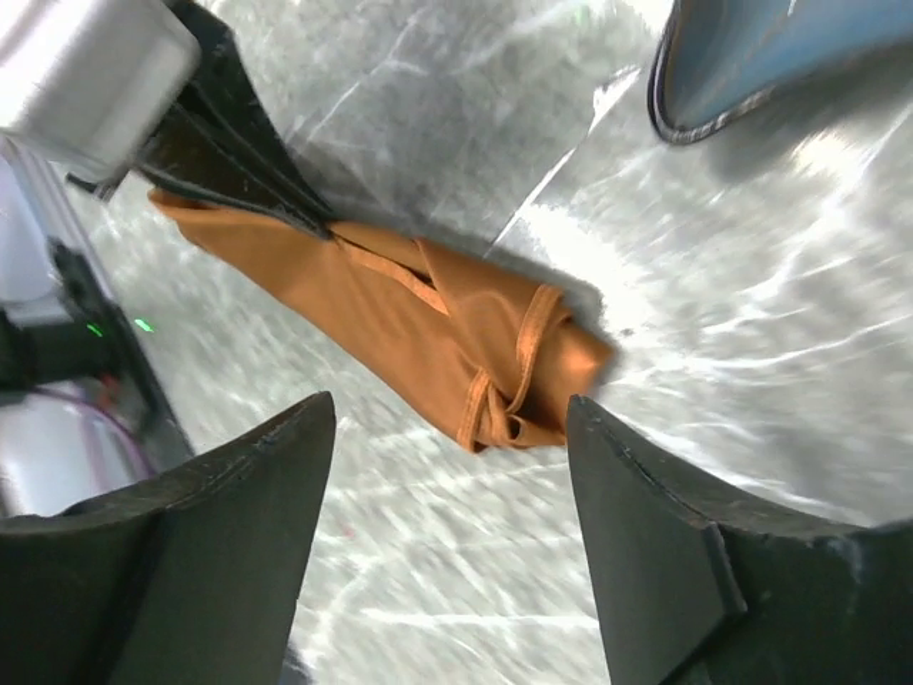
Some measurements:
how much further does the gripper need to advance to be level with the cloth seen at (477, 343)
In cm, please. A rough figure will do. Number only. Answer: 7
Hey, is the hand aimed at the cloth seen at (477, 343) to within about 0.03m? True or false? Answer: false
